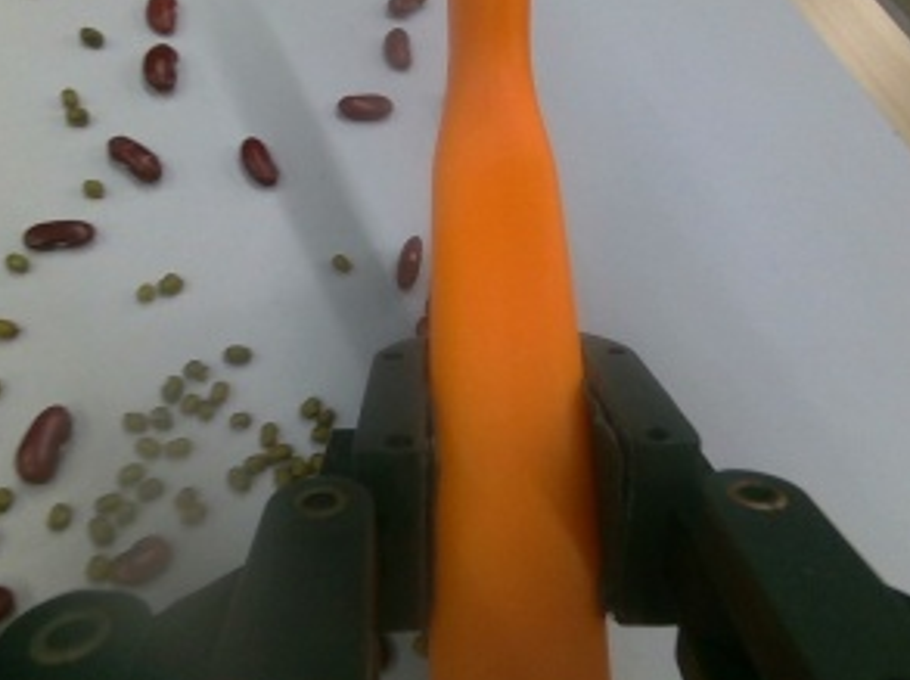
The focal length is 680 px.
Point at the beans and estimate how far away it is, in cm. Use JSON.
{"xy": [48, 439], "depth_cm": 13.4}
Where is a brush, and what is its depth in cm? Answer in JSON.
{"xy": [504, 215], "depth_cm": 8.6}
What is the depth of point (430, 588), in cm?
7.6
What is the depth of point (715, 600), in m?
0.07
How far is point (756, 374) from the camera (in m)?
0.19
